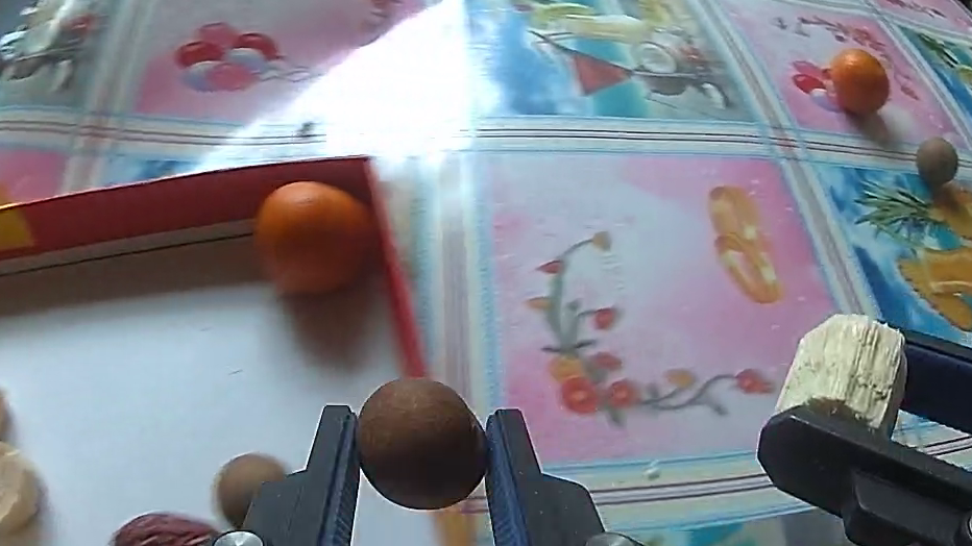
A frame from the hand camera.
Operator: Of the brown round fruit at x=417, y=432 and the orange at x=313, y=234, is the brown round fruit at x=417, y=432 the one that isn't nearer the camera?
Robot: No.
Operator: If they were matching objects, which would take up fewer pixels in this wrist-camera shot, the brown round fruit at x=417, y=432 or the orange at x=313, y=234?
Robot: The orange.
